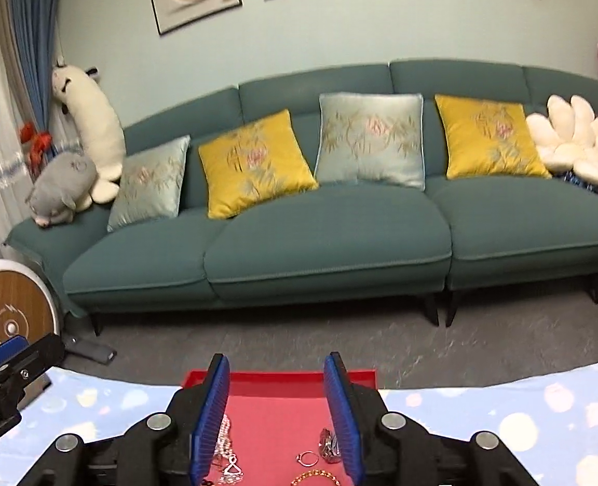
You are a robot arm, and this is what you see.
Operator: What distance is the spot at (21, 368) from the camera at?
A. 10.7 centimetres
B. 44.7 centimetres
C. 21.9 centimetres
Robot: A. 10.7 centimetres
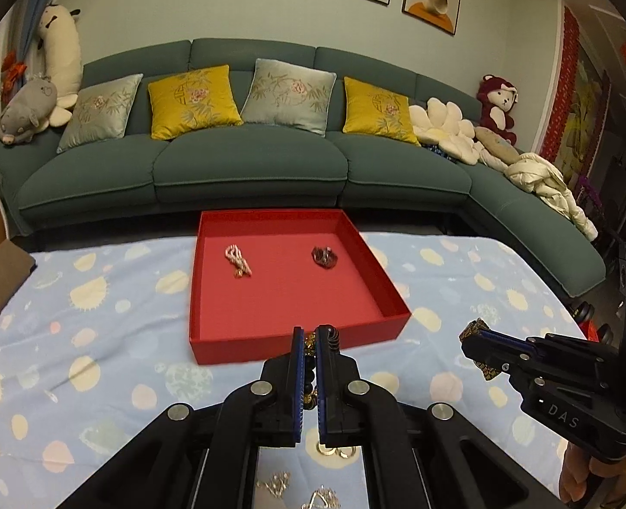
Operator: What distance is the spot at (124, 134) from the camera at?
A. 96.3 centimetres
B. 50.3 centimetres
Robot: A. 96.3 centimetres
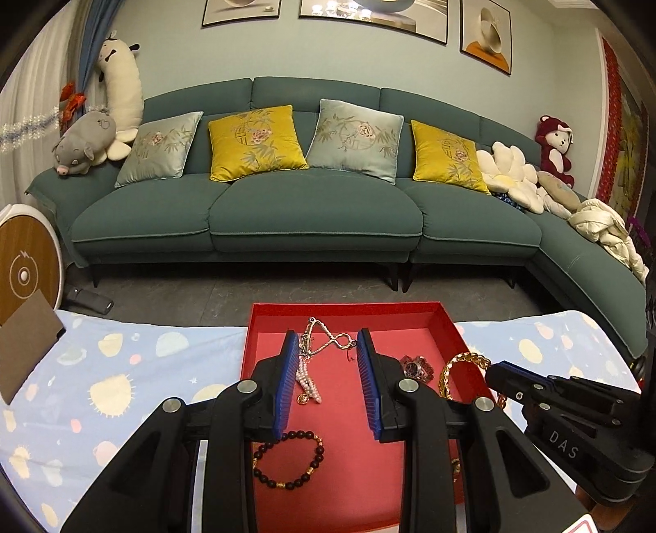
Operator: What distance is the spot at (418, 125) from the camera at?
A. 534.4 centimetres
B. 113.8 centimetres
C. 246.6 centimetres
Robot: B. 113.8 centimetres
